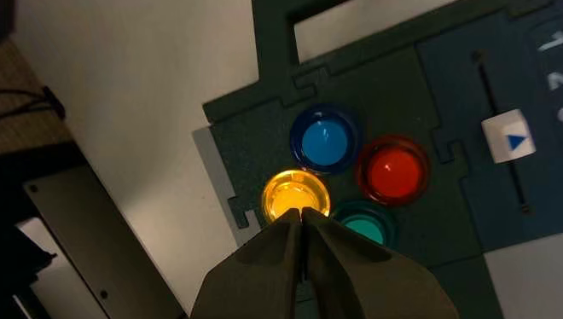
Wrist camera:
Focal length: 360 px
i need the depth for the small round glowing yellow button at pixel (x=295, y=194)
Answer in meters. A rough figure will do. roughly 0.18m
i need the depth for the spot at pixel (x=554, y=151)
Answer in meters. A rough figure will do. roughly 0.15m
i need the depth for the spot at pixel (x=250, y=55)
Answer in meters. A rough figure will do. roughly 0.26m
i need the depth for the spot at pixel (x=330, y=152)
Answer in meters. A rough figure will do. roughly 0.17m
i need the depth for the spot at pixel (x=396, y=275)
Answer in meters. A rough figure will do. roughly 0.07m
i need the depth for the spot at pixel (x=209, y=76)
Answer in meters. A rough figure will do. roughly 0.27m
